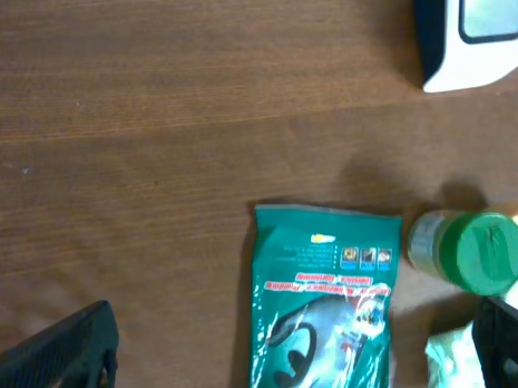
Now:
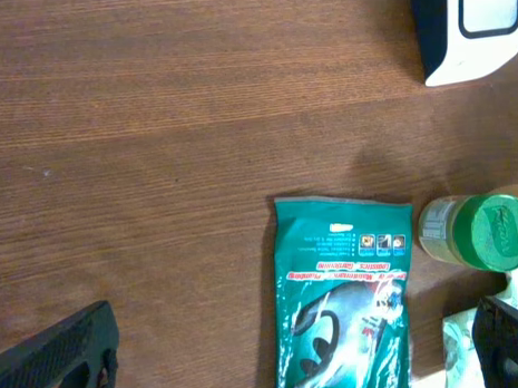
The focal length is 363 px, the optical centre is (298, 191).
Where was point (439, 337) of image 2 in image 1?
[423, 357]
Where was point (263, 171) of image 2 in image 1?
[246, 176]
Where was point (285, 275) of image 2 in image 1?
[263, 285]
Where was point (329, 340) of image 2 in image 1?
[305, 354]
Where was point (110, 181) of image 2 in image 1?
[89, 181]
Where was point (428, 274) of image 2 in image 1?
[414, 291]
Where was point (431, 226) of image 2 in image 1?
[419, 242]
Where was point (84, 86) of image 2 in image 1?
[66, 84]
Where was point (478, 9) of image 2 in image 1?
[480, 13]
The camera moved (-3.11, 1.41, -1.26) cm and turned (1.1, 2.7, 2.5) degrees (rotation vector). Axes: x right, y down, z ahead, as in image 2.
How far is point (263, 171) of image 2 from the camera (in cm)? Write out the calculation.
In image 1: (246, 176)
Lens distortion: small
With the camera's turn undone = (246, 176) rotated by (-1.1, -2.7, -2.5) degrees = (228, 186)
Shift in x = 228 - 263 = -35 px
Pixels from centre = 228 - 298 = -70 px
Depth = (focal length · move right - pixels from centre · move ahead) / shift = (363 · (-3.11) - (-70) · (-1.26)) / (-35) = (-1128.93 - 88.2) / (-35) = -1217.13 / (-35) = 34.8 cm
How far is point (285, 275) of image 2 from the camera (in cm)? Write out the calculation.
In image 1: (263, 285)
Lens distortion: small
With the camera's turn undone = (263, 285) rotated by (-1.1, -2.7, -2.5) degrees = (250, 295)
Shift in x = 250 - 285 = -35 px
Pixels from centre = 250 - 298 = -48 px
Depth = (focal length · move right - pixels from centre · move ahead) / shift = (363 · (-3.11) - (-48) · (-1.26)) / (-35) = (-1128.93 - 60.48) / (-35) = -1189.41 / (-35) = 34.0 cm
